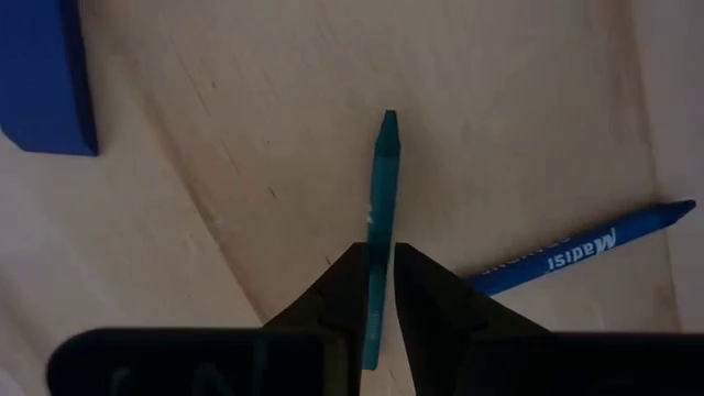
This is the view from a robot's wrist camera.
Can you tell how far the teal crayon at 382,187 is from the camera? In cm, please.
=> 10.6cm
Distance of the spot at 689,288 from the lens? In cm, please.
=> 12.6cm
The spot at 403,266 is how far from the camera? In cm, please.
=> 9.1cm
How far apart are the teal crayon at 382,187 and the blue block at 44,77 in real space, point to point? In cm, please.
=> 9.5cm
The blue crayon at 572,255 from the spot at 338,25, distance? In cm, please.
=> 9.9cm
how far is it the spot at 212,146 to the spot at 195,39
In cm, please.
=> 3.0cm
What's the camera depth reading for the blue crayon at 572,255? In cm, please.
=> 11.1cm
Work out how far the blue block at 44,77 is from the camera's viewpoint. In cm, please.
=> 9.3cm
